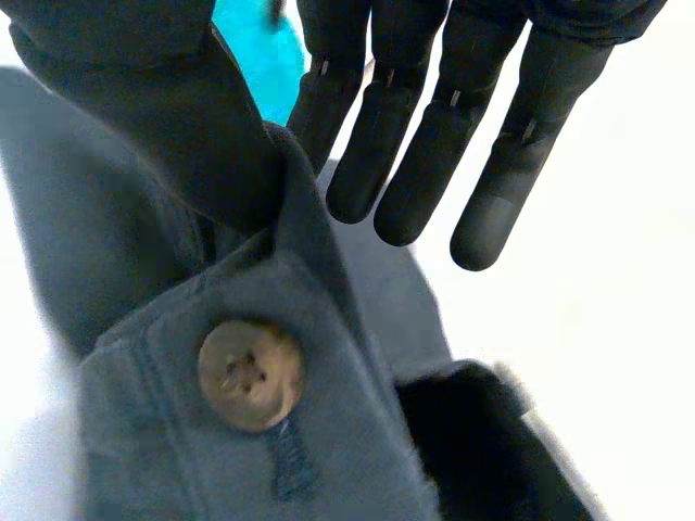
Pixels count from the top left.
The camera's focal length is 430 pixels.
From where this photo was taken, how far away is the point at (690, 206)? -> ~51.5 centimetres
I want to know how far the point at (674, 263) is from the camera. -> ~51.7 centimetres
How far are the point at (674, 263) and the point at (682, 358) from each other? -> ~11.4 centimetres
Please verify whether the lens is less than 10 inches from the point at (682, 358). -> no
